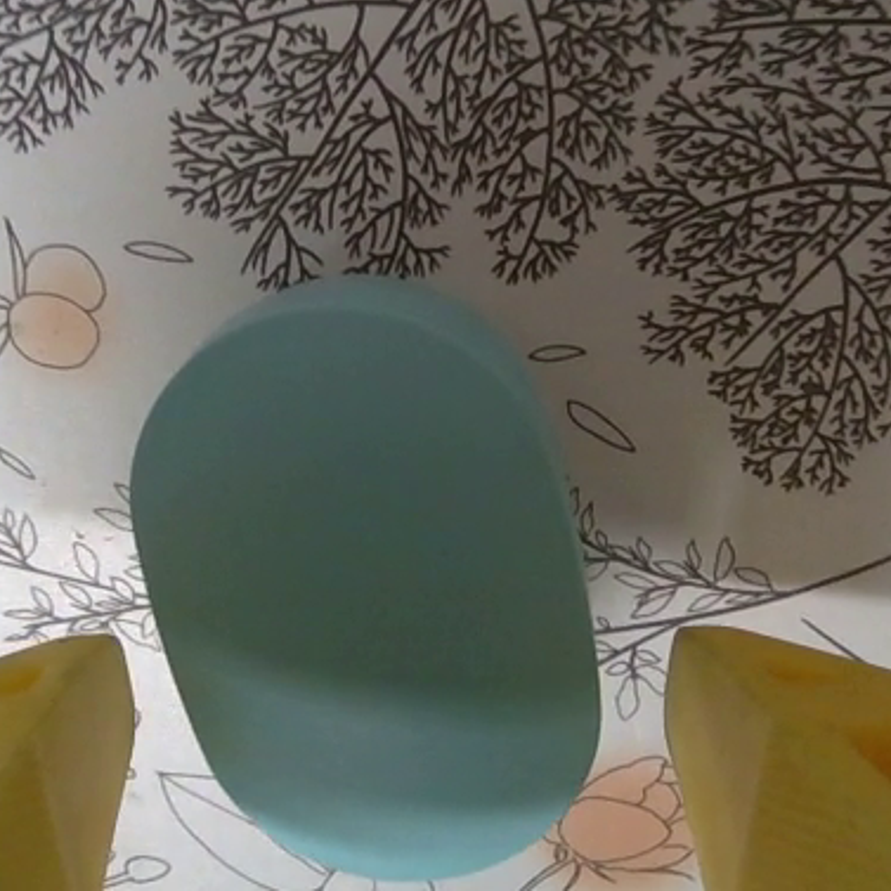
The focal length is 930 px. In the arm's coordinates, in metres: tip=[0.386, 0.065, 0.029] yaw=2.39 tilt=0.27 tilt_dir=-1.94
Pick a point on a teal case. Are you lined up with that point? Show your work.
Teal case: at (369, 573)
Going straight down, the gripper lands at: (399, 674)
Offset right in the picture ≈ -0.002 m
Offset up in the picture ≈ 0.015 m
Picture right, in the arm's axes = (cos(yaw), sin(yaw)) = (cos(2.39), sin(2.39)) = (-0.731, 0.683)
Picture up, in the arm's axes = (-sin(yaw), cos(yaw)) = (-0.683, -0.731)
Move = offset right * picture right + offset up * picture up = -0.002 * (-0.731, 0.683) + 0.015 * (-0.683, -0.731) = (-0.009, -0.012) m
Target = tip + move = (0.386, 0.065) + (-0.009, -0.012) = (0.377, 0.053) m
Length of the move = sqrt((-0.009)^2 + (-0.012)^2) = 0.015 m
Lined up (within 0.02 m)? 0.015 < 0.02, so yes
